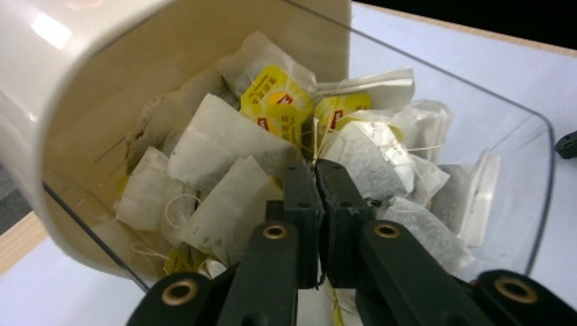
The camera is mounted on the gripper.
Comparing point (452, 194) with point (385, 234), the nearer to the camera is point (385, 234).
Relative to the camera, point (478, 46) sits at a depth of 340 millimeters.
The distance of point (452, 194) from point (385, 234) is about 48 millimeters.
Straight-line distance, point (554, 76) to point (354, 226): 354 millimeters.
